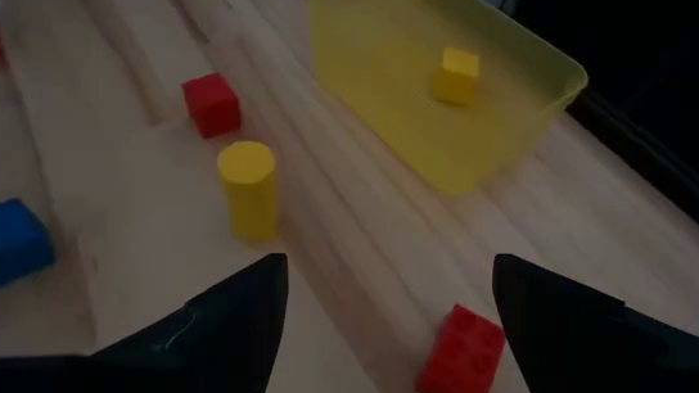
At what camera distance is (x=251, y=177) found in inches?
8.50

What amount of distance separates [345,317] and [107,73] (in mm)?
270

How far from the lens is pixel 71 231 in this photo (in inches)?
10.01

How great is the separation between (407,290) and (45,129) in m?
0.275

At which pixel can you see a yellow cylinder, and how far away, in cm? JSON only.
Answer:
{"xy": [249, 188], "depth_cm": 21.7}

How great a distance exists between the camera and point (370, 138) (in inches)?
12.78

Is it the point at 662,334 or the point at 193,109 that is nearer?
the point at 662,334

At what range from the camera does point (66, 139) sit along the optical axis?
293mm

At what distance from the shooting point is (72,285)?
236mm

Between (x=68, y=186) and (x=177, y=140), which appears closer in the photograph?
(x=68, y=186)

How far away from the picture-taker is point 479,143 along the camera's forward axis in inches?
9.95

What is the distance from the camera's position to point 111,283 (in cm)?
23.9

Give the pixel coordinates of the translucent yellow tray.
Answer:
(396, 61)

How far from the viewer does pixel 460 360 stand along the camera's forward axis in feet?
0.706

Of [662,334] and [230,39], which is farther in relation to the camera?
[230,39]

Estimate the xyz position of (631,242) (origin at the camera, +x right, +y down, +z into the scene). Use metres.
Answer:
(0.201, 0.033, 0.294)

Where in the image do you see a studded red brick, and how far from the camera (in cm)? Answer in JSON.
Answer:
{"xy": [463, 360], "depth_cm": 21.5}

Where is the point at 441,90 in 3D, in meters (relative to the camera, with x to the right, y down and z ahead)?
(0.077, -0.088, 0.349)

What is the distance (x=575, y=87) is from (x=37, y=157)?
0.370 metres

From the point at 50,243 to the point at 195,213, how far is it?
0.078m
